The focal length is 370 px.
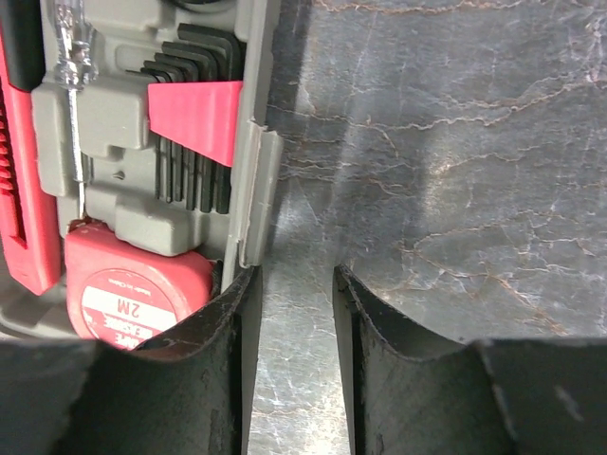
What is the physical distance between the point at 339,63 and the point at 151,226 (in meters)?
0.089

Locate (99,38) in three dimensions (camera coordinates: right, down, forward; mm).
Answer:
(-71, -67, 129)

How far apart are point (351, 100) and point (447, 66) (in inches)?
1.28

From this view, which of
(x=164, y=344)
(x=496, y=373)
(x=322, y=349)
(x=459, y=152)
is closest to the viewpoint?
(x=496, y=373)

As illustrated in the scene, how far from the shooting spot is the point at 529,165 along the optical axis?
0.125m

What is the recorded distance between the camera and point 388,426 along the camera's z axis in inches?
2.58

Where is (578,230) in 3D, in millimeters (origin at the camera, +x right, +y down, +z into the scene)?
(97, 1, 129)

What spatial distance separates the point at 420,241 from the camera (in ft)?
0.465

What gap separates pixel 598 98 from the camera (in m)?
0.115

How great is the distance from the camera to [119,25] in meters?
0.120

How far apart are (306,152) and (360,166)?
21mm

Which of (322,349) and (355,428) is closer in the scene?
(355,428)

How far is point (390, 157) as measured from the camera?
0.439 ft

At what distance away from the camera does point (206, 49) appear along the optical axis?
119 millimetres

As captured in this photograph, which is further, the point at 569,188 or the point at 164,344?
the point at 569,188

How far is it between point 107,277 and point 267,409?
103mm

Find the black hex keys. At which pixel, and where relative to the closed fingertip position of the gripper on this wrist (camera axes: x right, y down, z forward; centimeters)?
[190, 180], offset (-3.9, -3.5, -1.4)

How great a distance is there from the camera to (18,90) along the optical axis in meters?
0.132
